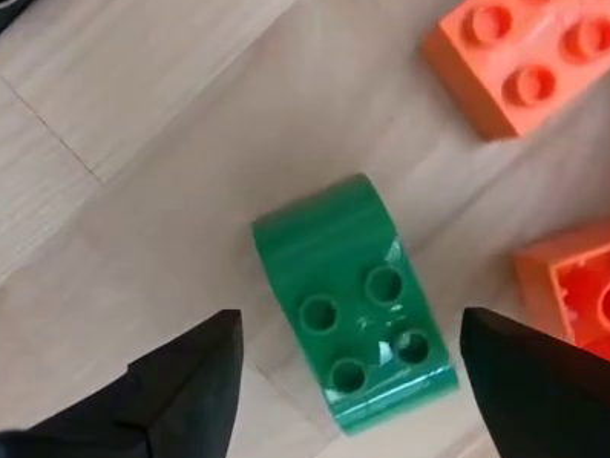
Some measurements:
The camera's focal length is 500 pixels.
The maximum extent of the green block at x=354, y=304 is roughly 5.4 cm.
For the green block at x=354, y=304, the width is 2.9 cm.
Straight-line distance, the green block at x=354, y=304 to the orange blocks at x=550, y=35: 7.3 cm.
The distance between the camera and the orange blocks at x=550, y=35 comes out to 10.8 cm.
